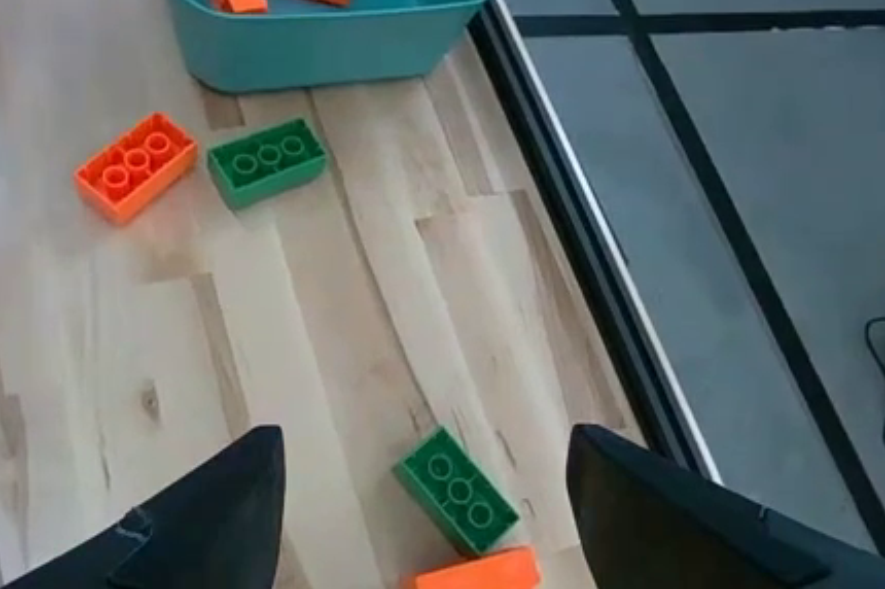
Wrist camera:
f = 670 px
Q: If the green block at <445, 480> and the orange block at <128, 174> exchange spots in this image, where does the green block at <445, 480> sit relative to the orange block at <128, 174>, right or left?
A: left
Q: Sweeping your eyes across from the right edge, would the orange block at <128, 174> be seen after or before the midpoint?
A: after
